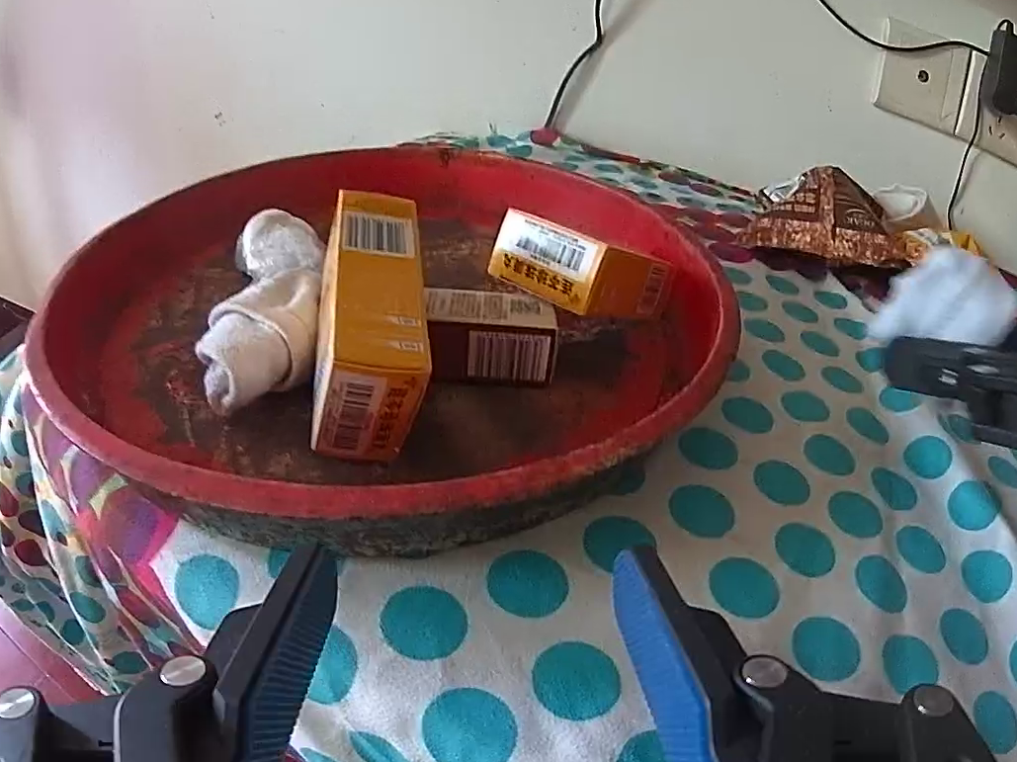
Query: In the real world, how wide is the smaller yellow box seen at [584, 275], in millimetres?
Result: 29 mm.
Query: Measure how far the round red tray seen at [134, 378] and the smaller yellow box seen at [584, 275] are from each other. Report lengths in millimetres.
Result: 196 mm.
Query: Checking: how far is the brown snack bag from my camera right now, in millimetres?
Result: 349 mm.
